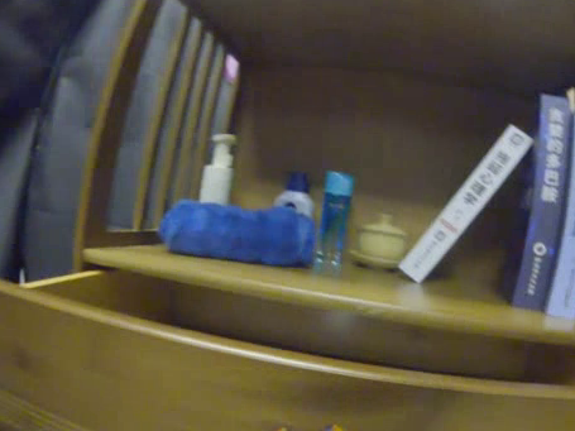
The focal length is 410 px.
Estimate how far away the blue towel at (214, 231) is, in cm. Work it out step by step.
Physical size: about 16.7 cm
Edge pixels: (159, 228), (313, 238)
Size in pixels = sqrt((313 - 159)^2 + (238 - 228)^2) = 154 px
Depth = focal length * physical size / size in pixels = 410 * 16.7 / 154 = 44.5 cm
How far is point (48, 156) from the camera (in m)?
0.623
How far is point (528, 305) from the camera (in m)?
0.392
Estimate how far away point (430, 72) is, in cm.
56.1
